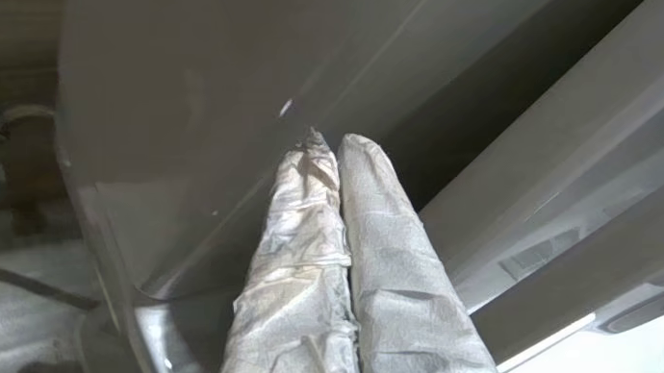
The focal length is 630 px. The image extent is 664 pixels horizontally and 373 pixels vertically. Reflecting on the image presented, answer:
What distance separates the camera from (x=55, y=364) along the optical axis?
67.0cm

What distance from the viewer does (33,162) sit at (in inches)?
25.15

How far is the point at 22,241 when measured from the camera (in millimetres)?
718

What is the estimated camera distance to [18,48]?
0.47 meters

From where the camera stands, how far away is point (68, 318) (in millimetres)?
700

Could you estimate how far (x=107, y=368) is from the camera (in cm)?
64.5
